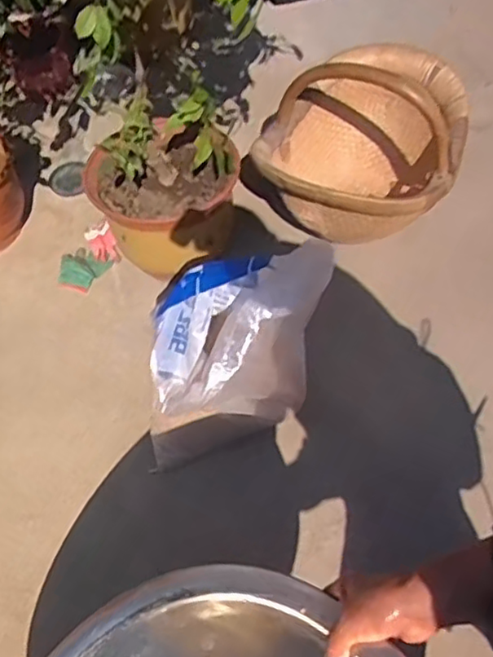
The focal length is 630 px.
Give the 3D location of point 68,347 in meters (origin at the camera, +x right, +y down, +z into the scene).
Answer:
(-0.449, 0.054, 1.558)

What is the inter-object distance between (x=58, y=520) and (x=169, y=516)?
0.789 feet

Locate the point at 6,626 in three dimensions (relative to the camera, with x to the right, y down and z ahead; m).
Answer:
(-0.477, 0.591, 1.165)

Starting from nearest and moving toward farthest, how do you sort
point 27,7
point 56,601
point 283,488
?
point 56,601, point 283,488, point 27,7

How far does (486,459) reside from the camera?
131.0cm

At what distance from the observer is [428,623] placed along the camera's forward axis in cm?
48.9

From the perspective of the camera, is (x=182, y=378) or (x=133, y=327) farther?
(x=133, y=327)

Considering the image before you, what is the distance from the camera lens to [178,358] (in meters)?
1.04

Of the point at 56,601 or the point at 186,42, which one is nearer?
the point at 56,601

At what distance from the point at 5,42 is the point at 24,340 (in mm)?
1132

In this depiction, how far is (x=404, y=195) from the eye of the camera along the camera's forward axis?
151.9 centimetres

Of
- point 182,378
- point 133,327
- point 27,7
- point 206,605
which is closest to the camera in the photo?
point 206,605

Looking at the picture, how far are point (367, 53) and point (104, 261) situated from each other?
33.75 inches

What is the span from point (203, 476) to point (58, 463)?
1.079 ft

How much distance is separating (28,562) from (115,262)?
0.82m

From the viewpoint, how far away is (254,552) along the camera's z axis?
1.26m

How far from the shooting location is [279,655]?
2.110ft

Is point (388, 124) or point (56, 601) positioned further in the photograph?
point (388, 124)

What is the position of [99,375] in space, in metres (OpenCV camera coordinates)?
(-0.359, 0.118, 1.493)

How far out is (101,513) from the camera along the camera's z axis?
1.24 m

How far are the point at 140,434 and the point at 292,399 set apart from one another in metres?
0.37

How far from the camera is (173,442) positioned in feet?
4.32

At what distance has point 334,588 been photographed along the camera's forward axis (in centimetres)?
55.8
